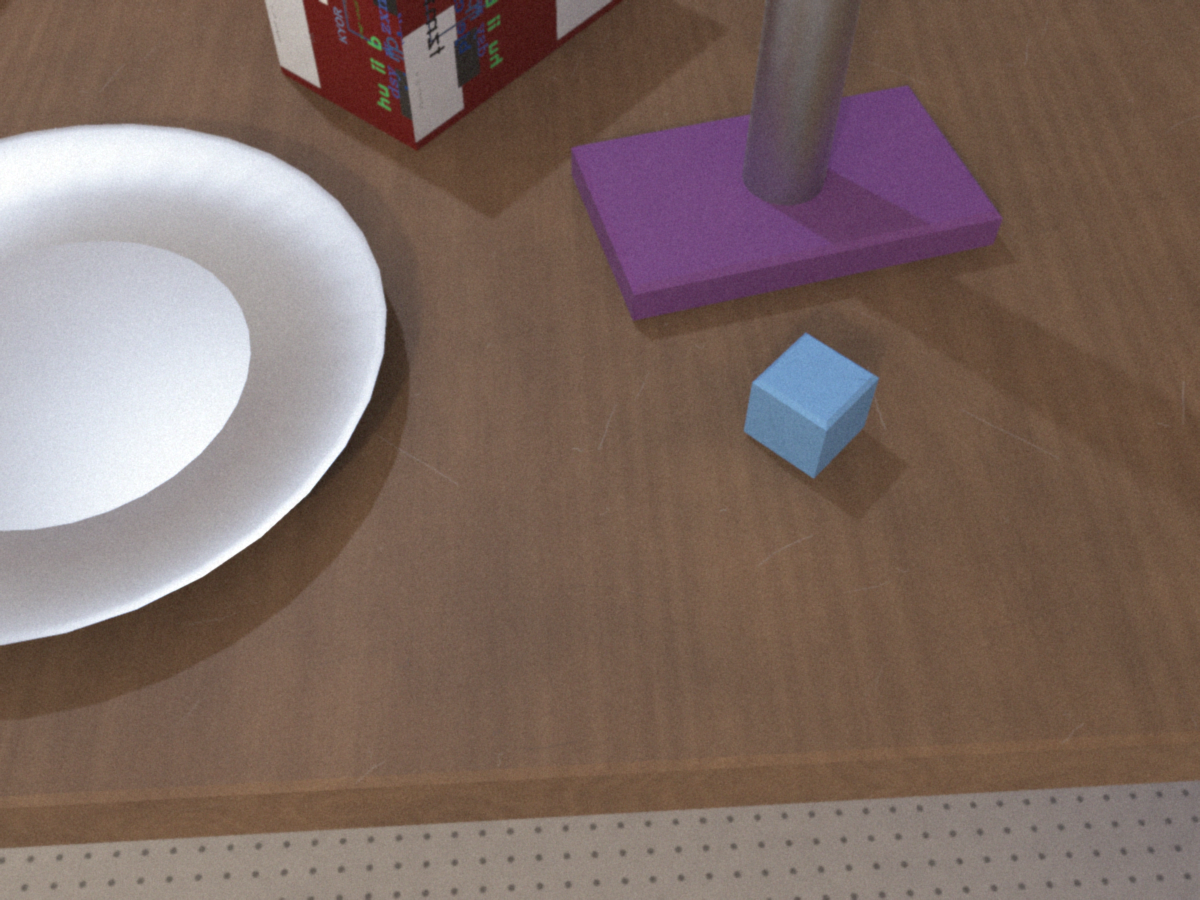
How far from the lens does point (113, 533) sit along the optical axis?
1.006 feet

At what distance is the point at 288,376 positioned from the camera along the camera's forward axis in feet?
1.103

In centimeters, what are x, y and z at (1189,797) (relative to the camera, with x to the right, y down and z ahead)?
(44.7, 26.4, 91.9)

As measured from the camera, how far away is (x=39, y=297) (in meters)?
0.361

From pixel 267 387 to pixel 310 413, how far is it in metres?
0.021

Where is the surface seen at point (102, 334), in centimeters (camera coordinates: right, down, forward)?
(-14.5, -3.4, 35.3)

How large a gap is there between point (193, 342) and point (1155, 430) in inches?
10.86

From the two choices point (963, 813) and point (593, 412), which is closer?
point (593, 412)

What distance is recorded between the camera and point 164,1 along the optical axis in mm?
458

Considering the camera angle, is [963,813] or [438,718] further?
[963,813]

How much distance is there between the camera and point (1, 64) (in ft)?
1.425

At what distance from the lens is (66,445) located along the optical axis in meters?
0.329

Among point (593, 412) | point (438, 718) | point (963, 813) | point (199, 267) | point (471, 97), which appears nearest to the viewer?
point (438, 718)

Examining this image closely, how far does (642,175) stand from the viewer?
1.247ft

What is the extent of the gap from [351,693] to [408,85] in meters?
0.199

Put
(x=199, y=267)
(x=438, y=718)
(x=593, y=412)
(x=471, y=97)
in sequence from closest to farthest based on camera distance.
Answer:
(x=438, y=718)
(x=593, y=412)
(x=199, y=267)
(x=471, y=97)

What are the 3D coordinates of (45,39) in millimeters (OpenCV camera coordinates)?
(-203, -150, 443)

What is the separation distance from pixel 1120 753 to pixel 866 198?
178 mm

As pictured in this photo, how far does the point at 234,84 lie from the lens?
0.429 metres

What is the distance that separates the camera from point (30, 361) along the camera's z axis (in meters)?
0.346

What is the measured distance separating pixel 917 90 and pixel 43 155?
0.295 meters

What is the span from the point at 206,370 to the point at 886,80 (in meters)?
0.257

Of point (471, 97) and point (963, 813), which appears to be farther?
point (963, 813)
